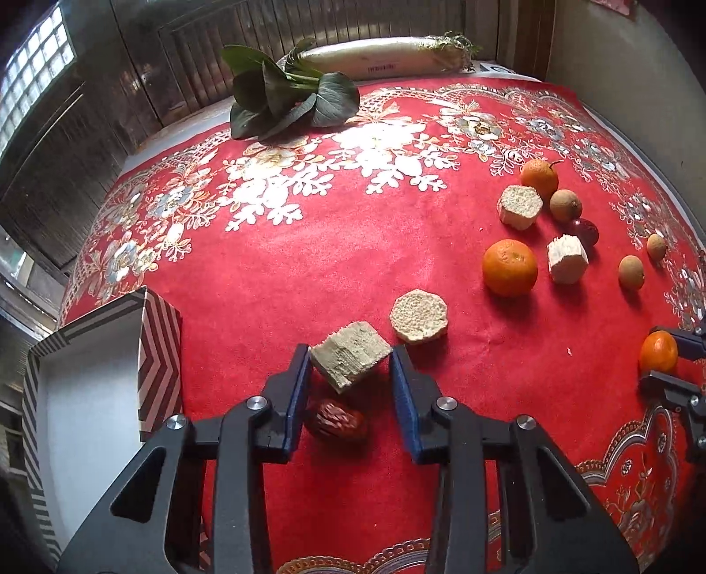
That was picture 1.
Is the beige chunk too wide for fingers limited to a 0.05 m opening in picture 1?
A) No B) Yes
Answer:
A
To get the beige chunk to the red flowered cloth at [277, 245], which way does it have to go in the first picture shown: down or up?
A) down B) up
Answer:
B
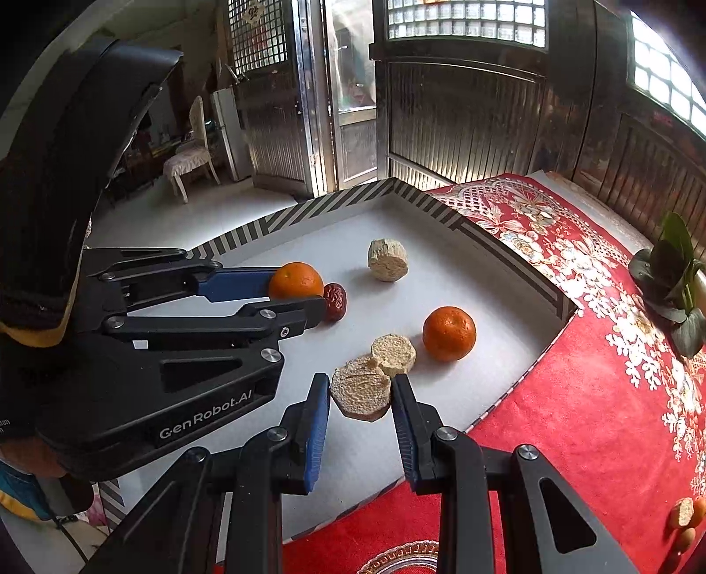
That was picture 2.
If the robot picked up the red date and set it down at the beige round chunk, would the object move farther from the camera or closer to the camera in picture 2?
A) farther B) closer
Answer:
B
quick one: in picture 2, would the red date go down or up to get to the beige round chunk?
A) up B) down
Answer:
B
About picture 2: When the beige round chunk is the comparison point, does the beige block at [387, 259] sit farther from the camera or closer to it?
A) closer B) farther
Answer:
B
